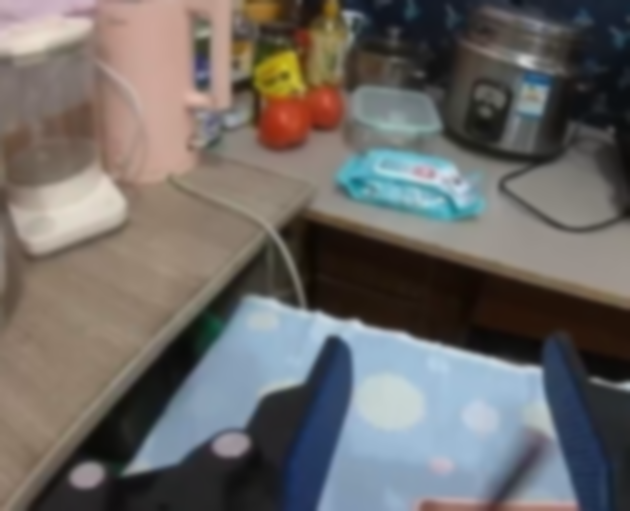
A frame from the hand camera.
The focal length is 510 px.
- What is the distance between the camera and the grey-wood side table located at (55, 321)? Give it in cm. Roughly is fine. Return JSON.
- {"result_cm": 44}
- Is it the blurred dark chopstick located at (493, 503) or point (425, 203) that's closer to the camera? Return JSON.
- {"result": "blurred dark chopstick located at (493, 503)"}
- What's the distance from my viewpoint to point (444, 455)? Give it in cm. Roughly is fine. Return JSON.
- {"result_cm": 40}
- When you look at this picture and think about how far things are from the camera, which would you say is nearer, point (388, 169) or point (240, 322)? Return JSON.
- {"result": "point (240, 322)"}
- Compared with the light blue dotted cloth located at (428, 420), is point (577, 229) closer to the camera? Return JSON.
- {"result": false}
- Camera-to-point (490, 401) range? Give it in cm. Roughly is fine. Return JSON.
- {"result_cm": 44}
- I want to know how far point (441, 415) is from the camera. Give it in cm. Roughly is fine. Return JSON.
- {"result_cm": 43}
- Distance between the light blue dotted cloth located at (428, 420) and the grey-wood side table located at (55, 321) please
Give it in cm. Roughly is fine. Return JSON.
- {"result_cm": 36}
